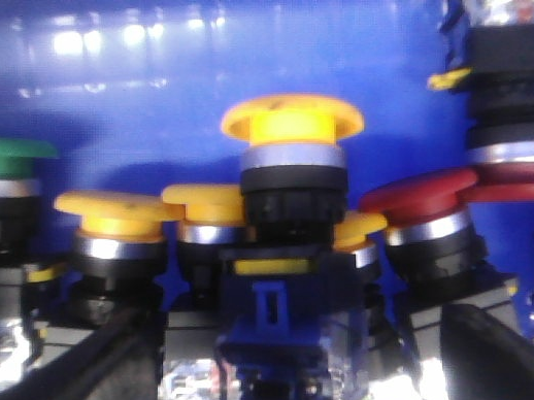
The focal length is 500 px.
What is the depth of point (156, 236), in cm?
15.7
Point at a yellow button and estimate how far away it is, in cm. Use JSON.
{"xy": [210, 203], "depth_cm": 15.1}
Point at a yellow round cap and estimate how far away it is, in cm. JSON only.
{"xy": [272, 119], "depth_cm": 13.4}
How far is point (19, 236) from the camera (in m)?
0.155
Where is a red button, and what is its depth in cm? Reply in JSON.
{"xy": [422, 198], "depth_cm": 15.0}
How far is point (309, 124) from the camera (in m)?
0.133
